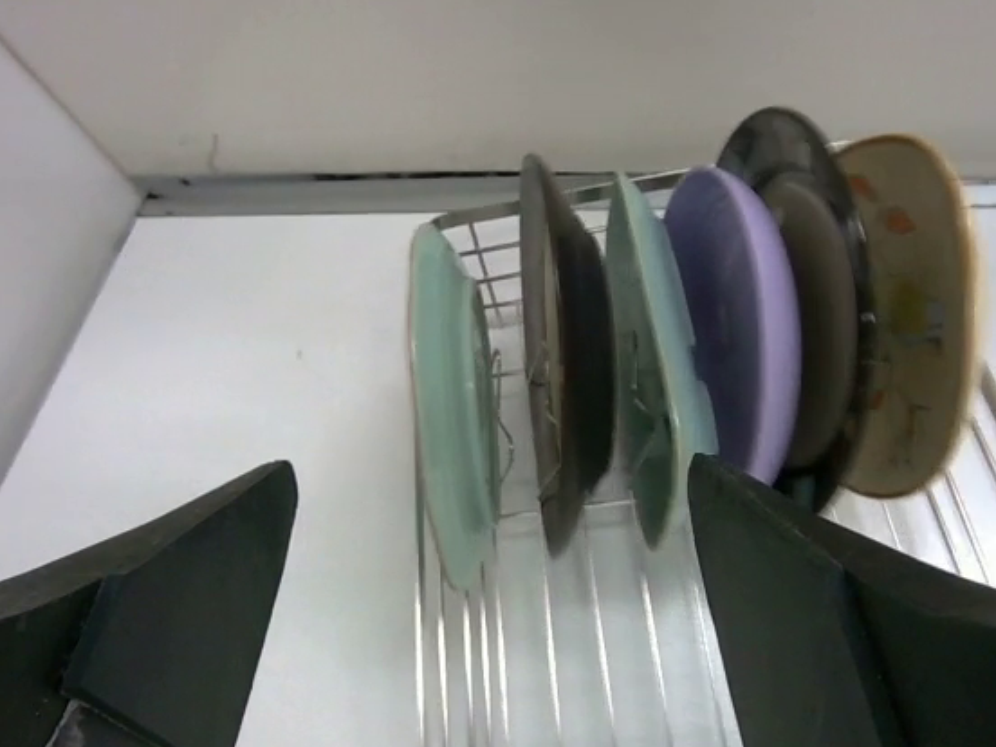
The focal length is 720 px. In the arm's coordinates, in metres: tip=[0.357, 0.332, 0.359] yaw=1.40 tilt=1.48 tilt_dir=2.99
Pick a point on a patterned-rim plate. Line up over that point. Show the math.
Patterned-rim plate: at (820, 183)
Where the gripper would land: (622, 726)
Error right in the image ~ 0.125 m
Error up in the image ~ 0.187 m
Image right, in the arm's axes = (cos(yaw), sin(yaw)) = (cos(1.40), sin(1.40)) = (0.170, 0.985)
Image up, in the arm's axes = (-sin(yaw), cos(yaw)) = (-0.985, 0.170)
Move = error right * image right + error up * image up = 0.125 * (0.170, 0.985) + 0.187 * (-0.985, 0.170) = (-0.163, 0.155) m
New position = tip + move = (0.357, 0.332) + (-0.163, 0.155) = (0.194, 0.487) m
Length of the move = sqrt((-0.163)**2 + 0.155**2) = 0.225 m
Lined up already (within 0.02 m)? 0.225 >= 0.02, so no
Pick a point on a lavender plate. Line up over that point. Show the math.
Lavender plate: at (738, 327)
Where the gripper would land: (622, 726)
Error right in the image ~ 0.082 m
Error up in the image ~ 0.141 m
Image right, in the arm's axes = (cos(yaw), sin(yaw)) = (cos(1.40), sin(1.40)) = (0.170, 0.985)
Image up, in the arm's axes = (-sin(yaw), cos(yaw)) = (-0.985, 0.170)
Move = error right * image right + error up * image up = 0.082 * (0.170, 0.985) + 0.141 * (-0.985, 0.170) = (-0.125, 0.105) m
New position = tip + move = (0.357, 0.332) + (-0.125, 0.105) = (0.232, 0.437) m
Length of the move = sqrt((-0.125)**2 + 0.105**2) = 0.163 m
Lined up already (within 0.02 m)? 0.163 >= 0.02, so no
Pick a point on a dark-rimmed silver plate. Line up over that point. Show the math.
Dark-rimmed silver plate: at (567, 345)
Where the gripper would land: (622, 726)
Error right in the image ~ 0.006 m (as if seen from straight overhead; perspective puts the point's pixel left of the landing spot)
Error up in the image ~ 0.113 m
Image right, in the arm's axes = (cos(yaw), sin(yaw)) = (cos(1.40), sin(1.40)) = (0.170, 0.985)
Image up, in the arm's axes = (-sin(yaw), cos(yaw)) = (-0.985, 0.170)
Move = error right * image right + error up * image up = 0.006 * (0.170, 0.985) + 0.113 * (-0.985, 0.170) = (-0.110, 0.025) m
New position = tip + move = (0.357, 0.332) + (-0.110, 0.025) = (0.247, 0.357) m
Length of the move = sqrt((-0.110)**2 + 0.025**2) = 0.113 m
Lined up already (within 0.02 m)? 0.113 >= 0.02, so no
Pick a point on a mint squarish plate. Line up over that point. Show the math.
Mint squarish plate: at (657, 345)
Where the gripper would land: (622, 726)
Error right in the image ~ 0.045 m
Error up in the image ~ 0.145 m
Image right, in the arm's axes = (cos(yaw), sin(yaw)) = (cos(1.40), sin(1.40)) = (0.170, 0.985)
Image up, in the arm's axes = (-sin(yaw), cos(yaw)) = (-0.985, 0.170)
Move = error right * image right + error up * image up = 0.045 * (0.170, 0.985) + 0.145 * (-0.985, 0.170) = (-0.135, 0.069) m
New position = tip + move = (0.357, 0.332) + (-0.135, 0.069) = (0.222, 0.401) m
Length of the move = sqrt((-0.135)**2 + 0.069**2) = 0.152 m
Lined up already (within 0.02 m)? 0.152 >= 0.02, so no
